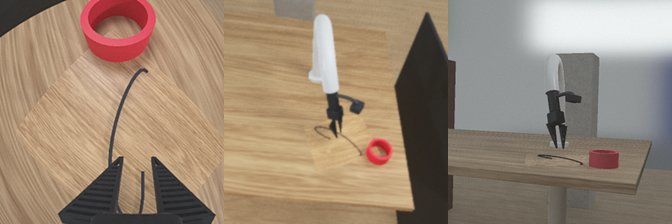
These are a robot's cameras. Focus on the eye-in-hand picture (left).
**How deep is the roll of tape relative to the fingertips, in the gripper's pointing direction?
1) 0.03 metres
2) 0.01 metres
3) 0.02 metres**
1

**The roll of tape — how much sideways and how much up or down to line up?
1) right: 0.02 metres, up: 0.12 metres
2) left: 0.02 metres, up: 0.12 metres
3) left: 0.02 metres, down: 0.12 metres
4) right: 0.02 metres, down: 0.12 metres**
2

